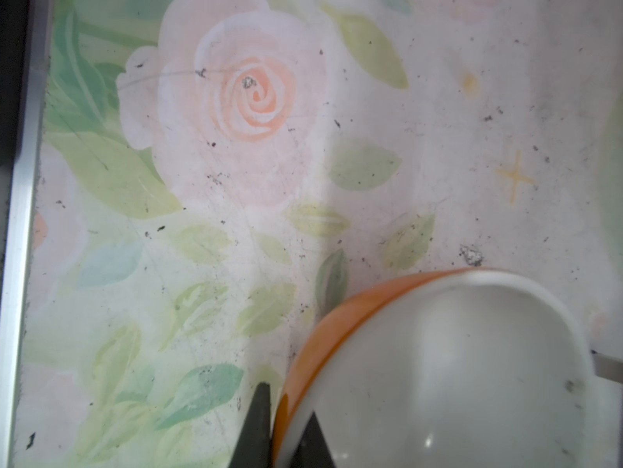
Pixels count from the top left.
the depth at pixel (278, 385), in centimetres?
14.0 centimetres from the camera.
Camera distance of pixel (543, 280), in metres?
It's 0.198 metres away.
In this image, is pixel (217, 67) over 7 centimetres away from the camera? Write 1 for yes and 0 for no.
1
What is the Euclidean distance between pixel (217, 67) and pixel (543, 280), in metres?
I'd say 0.244 metres.
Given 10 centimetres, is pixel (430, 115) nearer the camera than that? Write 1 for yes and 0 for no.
0
